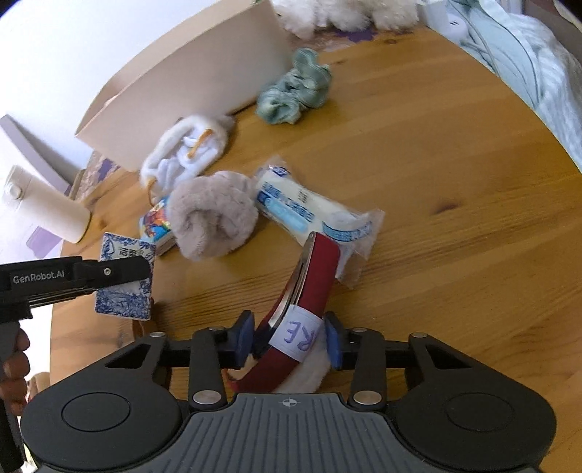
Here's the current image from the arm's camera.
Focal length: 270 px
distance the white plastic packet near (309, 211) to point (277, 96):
6.1 in.
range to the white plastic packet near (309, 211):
7.1 in.
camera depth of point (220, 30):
7.3 in.
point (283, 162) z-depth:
9.2 in.
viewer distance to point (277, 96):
9.8 in.
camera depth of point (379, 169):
7.8 in.
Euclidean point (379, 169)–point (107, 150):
12.5 in.
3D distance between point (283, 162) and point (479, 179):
6.5 in.
